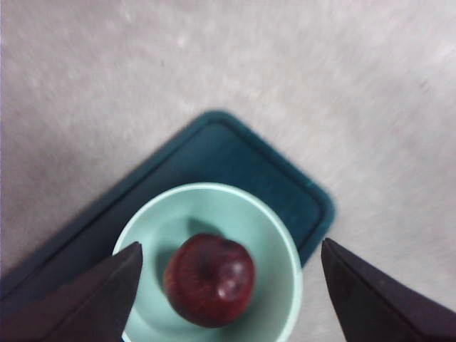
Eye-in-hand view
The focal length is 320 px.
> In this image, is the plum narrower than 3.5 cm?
No.
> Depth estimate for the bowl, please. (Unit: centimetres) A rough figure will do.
23 cm.
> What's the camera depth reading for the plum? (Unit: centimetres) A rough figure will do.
21 cm.
